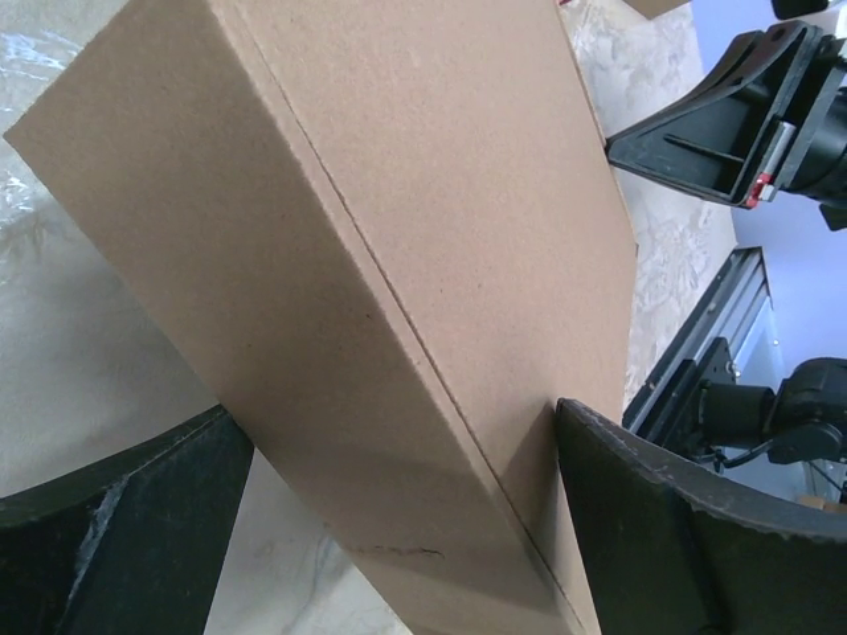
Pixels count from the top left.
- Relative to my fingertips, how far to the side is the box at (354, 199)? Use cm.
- Left by 0.5 cm.
